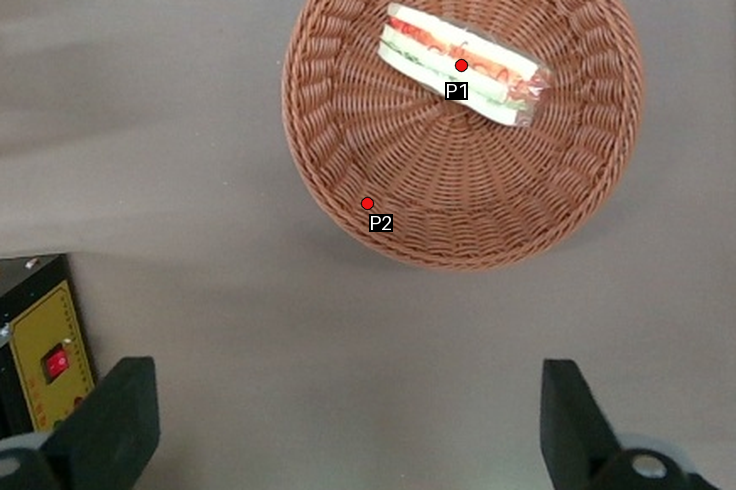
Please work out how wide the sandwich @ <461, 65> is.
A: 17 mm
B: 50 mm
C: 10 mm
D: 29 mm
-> B
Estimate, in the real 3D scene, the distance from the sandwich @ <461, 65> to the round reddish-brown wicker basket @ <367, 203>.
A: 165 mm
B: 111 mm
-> A
